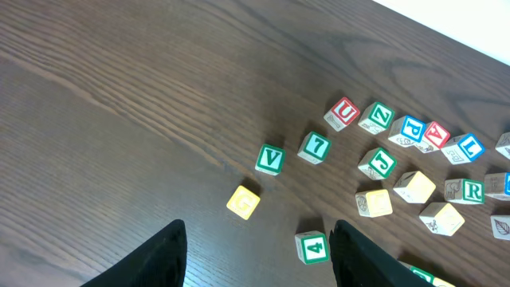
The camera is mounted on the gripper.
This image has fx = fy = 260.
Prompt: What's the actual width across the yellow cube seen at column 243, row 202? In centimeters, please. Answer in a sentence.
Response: The yellow cube seen at column 243, row 202 measures 3.0 centimeters across.

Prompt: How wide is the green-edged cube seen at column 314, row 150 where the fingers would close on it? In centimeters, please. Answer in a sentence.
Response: Measured across, the green-edged cube seen at column 314, row 150 comes to 3.4 centimeters.

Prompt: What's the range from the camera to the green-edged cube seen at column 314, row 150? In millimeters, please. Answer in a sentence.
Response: The distance from the camera to the green-edged cube seen at column 314, row 150 is 325 millimeters.

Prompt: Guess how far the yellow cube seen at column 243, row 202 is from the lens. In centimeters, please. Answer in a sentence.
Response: In camera coordinates, the yellow cube seen at column 243, row 202 has a depth of 30.5 centimeters.

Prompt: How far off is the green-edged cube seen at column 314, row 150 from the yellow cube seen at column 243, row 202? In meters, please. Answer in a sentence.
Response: From the yellow cube seen at column 243, row 202 to the green-edged cube seen at column 314, row 150 it is 0.108 meters.

